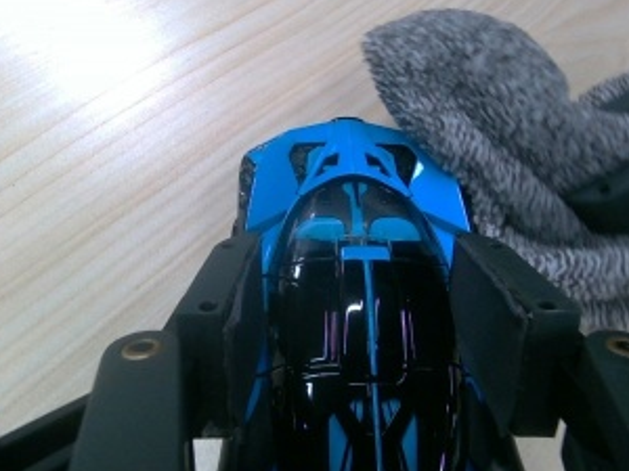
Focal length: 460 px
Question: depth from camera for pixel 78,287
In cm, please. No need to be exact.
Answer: Roughly 14 cm.

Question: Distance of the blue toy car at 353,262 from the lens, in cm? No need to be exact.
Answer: Roughly 9 cm.

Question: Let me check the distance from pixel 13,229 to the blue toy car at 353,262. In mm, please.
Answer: Roughly 119 mm.

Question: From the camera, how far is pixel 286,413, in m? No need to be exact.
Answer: Roughly 0.08 m.

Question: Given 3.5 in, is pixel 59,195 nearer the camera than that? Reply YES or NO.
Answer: NO.

